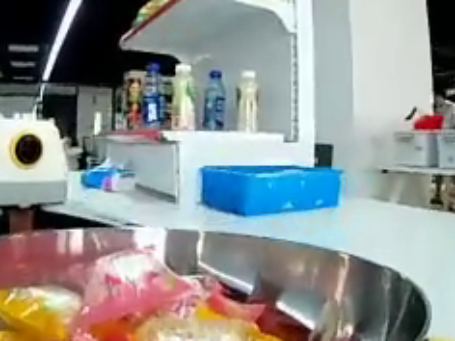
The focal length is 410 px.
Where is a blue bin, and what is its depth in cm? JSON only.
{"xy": [241, 189], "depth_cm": 79.0}
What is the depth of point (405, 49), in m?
2.806
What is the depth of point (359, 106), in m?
2.581
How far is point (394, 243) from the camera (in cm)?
53.8
